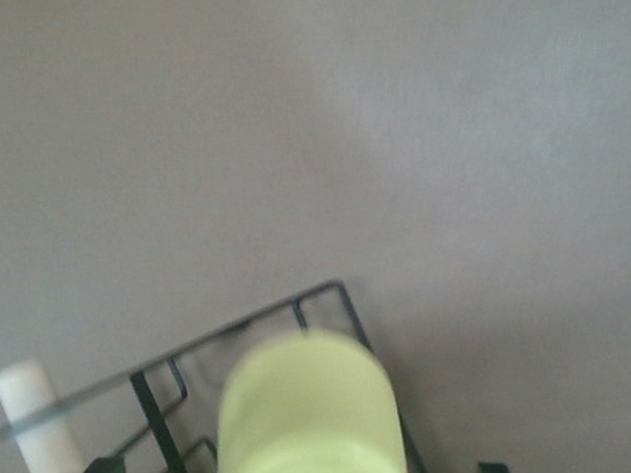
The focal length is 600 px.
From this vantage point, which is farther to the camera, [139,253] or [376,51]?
[139,253]

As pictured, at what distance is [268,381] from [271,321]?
12.6cm

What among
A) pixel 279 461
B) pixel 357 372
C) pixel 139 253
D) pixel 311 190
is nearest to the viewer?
pixel 279 461

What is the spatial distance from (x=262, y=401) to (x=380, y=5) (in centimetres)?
22.3

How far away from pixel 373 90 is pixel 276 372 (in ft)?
0.571

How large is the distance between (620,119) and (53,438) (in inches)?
11.20

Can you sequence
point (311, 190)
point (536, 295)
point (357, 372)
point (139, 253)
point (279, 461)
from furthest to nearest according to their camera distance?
point (139, 253), point (311, 190), point (536, 295), point (357, 372), point (279, 461)

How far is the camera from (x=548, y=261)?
301 mm

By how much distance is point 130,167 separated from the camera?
350 millimetres

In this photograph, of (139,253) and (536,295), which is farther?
(139,253)

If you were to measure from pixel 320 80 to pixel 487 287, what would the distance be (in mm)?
142

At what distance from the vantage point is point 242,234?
336 mm

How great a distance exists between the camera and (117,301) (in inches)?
13.86

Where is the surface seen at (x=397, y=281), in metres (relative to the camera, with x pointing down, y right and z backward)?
(0.024, 0.044, -0.318)

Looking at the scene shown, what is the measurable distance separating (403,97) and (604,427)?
20.0 centimetres

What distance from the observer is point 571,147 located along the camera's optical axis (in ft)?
0.980

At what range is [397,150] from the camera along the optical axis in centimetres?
31.8

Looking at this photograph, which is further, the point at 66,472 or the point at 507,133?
the point at 507,133

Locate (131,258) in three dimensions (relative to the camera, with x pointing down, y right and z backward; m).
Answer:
(0.013, -0.106, -0.350)

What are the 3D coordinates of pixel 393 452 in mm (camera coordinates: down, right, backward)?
(63, 23, -171)

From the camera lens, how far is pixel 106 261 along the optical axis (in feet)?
1.160

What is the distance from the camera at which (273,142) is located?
0.332m

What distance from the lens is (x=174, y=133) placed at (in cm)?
34.5
